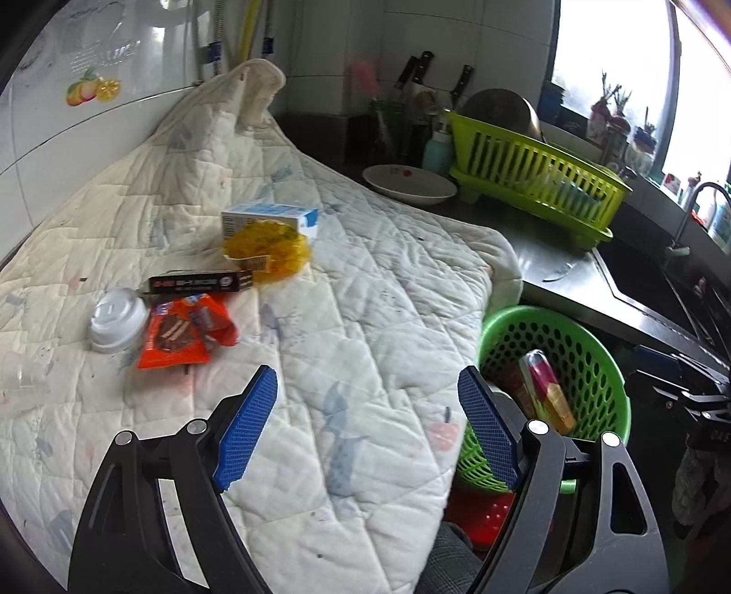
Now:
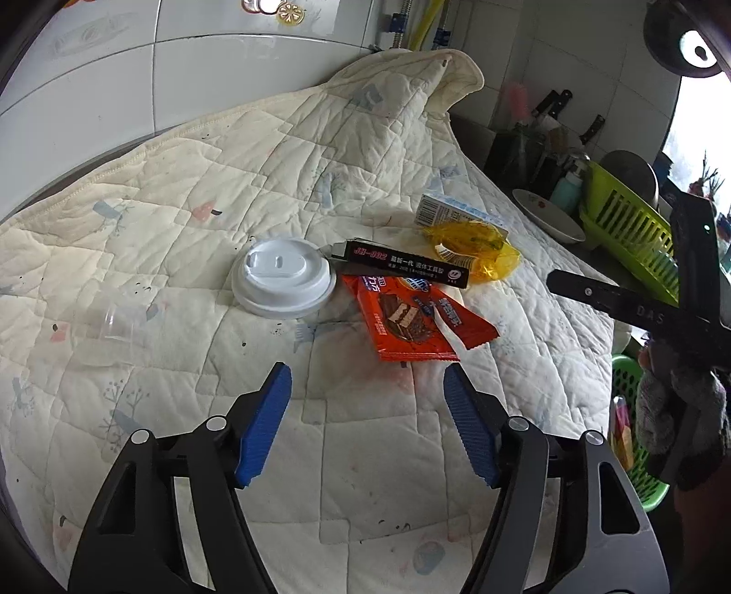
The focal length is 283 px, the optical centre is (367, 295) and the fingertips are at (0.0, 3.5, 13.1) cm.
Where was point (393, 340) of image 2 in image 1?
[155, 353]
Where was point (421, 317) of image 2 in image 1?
[190, 329]
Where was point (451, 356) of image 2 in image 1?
[198, 358]
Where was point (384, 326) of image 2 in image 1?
[153, 343]
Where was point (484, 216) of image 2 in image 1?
[282, 212]
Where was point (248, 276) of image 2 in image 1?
[92, 325]
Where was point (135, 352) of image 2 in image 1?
[44, 396]
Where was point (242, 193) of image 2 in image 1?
[99, 258]
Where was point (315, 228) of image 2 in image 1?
[148, 271]
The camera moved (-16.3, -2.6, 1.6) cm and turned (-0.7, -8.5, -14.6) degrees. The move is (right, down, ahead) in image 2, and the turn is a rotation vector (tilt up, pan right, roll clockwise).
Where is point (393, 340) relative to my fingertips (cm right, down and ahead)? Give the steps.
Same point in image 1: (155, 353)
Lens distortion: too large to triangulate
Estimated depth ≈ 18.1 cm
Right of the camera = (x - centre x) * depth / focal length = (393 - 367) * 18.1 / 283 = 1.7 cm
Down from the camera = (y - centre y) * depth / focal length = (340 - 295) * 18.1 / 283 = 2.9 cm
Offset = (right, down, depth) - fingertips = (1.7, 2.9, 18.1) - (0.0, 3.5, 13.1) = (1.7, -0.6, 5.0) cm
Between the fingers? no
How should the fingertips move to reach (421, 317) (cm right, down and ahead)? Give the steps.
Same point in image 1: (190, 329)
Lens distortion: too large to triangulate
Estimated depth ≈ 21.0 cm
Right of the camera = (x - centre x) * depth / focal length = (421 - 367) * 21.0 / 283 = 4.0 cm
Down from the camera = (y - centre y) * depth / focal length = (317 - 295) * 21.0 / 283 = 1.6 cm
Offset = (right, down, depth) - fingertips = (4.0, 1.6, 21.0) - (0.0, 3.5, 13.1) = (4.0, -1.9, 7.9) cm
Between the fingers? no
